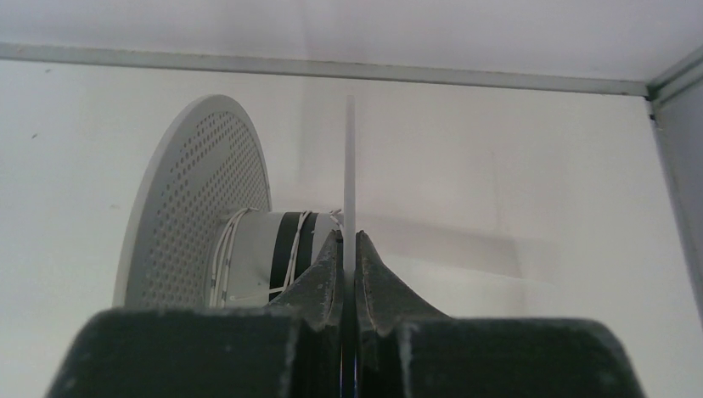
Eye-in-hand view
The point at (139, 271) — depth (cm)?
around 10.9 cm
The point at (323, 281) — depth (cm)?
around 9.2 cm
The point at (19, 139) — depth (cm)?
around 41.1 cm
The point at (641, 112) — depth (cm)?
around 47.5 cm
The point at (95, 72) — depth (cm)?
around 44.1 cm
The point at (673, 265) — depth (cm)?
around 41.6 cm
